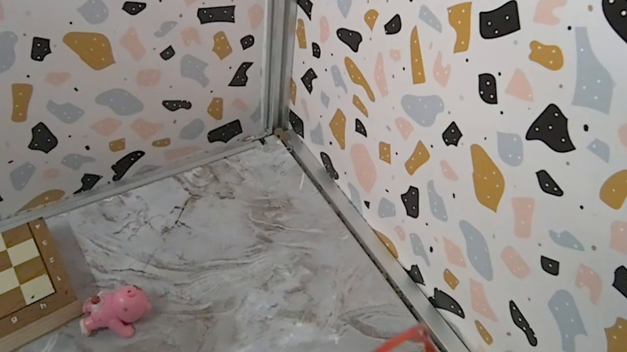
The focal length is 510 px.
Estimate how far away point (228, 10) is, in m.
0.69
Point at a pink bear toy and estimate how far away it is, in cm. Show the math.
Location: (113, 310)
Edges: (83, 310), (147, 312)
Span in pixels = √((147 − 83)² + (312 − 310)²) = 64 px
Actual span ≈ 6.3 cm
Distance = focal length × actual span ÷ span in pixels = 510 × 6.3 ÷ 64 = 50.2 cm
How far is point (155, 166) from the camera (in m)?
0.76
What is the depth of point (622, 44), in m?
0.36
